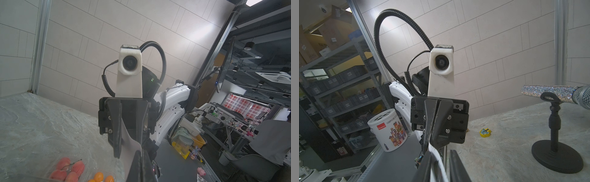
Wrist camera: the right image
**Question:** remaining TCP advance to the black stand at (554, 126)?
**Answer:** About 17.4cm, forward only.

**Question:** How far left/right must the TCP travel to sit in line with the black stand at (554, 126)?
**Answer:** Close to 33.9cm right.

